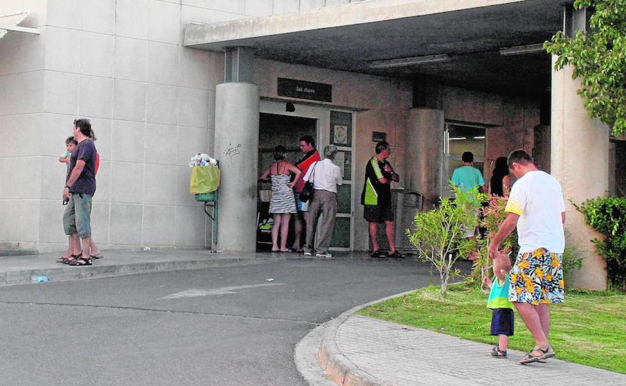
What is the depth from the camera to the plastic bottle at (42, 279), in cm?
1252.3
